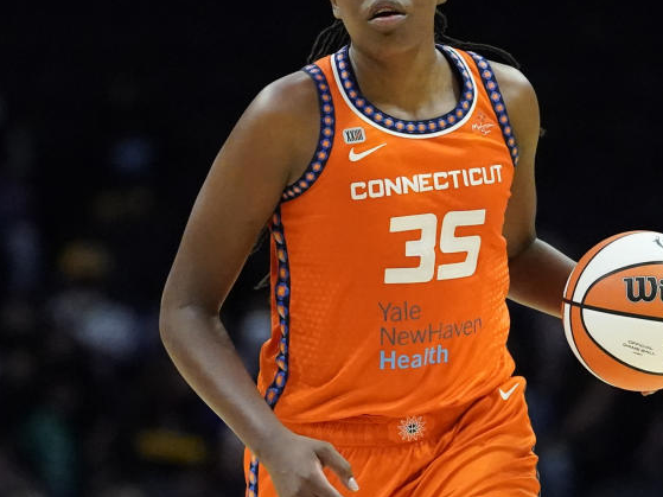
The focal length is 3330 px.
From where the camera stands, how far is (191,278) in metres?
7.62

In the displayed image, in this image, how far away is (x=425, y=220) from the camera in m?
7.74

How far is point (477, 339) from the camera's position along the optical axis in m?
7.96

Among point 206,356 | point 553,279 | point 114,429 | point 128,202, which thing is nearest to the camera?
point 206,356

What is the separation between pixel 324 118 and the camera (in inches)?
306

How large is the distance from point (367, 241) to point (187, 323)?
47 cm

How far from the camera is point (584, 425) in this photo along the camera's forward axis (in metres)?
20.1

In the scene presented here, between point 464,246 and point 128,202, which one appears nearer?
point 464,246

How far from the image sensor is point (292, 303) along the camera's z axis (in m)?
7.96

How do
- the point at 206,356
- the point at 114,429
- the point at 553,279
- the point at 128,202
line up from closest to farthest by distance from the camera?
the point at 206,356
the point at 553,279
the point at 114,429
the point at 128,202

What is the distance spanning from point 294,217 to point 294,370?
0.41m

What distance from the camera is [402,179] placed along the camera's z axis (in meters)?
7.74

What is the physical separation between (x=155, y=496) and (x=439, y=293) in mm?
11291

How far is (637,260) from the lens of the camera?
27.3 ft

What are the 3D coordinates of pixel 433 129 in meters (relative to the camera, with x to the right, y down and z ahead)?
(0.24, -0.28, 7.94)

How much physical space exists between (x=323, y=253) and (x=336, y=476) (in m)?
0.55

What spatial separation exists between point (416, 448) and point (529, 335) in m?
14.1

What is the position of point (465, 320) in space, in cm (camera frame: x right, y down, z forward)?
(32, 17, 789)

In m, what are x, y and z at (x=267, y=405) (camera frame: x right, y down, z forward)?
(-0.14, 0.35, 7.50)

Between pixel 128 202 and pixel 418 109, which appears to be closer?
pixel 418 109

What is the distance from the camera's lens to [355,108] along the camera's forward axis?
7.87 metres

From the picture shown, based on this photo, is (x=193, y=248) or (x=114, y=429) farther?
(x=114, y=429)

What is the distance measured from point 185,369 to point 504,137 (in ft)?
3.73
